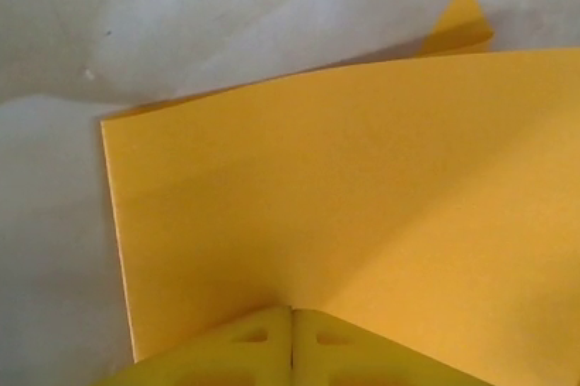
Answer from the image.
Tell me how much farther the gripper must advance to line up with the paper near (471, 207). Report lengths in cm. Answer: roughly 1.9 cm
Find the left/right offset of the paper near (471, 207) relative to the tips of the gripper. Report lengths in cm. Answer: 3.3 cm right
